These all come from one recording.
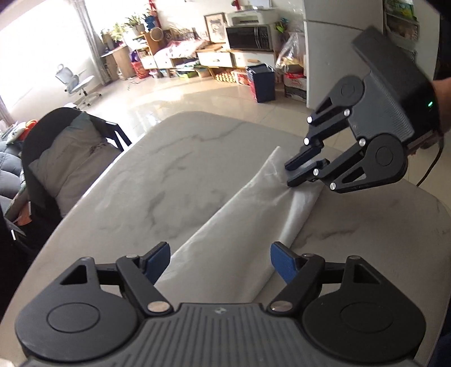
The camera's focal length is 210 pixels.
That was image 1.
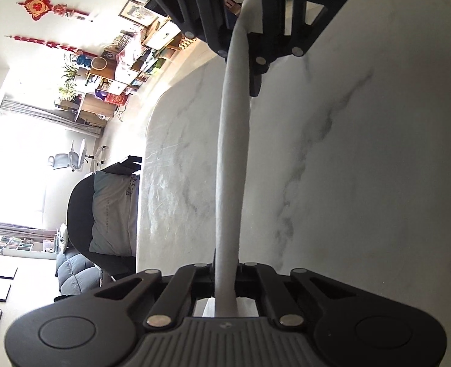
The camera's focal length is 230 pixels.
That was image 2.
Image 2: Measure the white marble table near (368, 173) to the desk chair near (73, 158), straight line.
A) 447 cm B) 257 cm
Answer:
A
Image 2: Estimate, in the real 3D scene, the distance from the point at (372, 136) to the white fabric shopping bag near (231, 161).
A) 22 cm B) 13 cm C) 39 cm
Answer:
B
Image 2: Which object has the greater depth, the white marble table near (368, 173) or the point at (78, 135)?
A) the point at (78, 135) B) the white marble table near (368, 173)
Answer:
A
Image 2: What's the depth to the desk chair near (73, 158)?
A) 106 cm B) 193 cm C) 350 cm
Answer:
C
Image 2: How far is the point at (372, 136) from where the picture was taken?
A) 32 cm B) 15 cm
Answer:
B
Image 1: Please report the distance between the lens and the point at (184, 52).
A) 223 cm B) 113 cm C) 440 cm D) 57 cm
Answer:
A
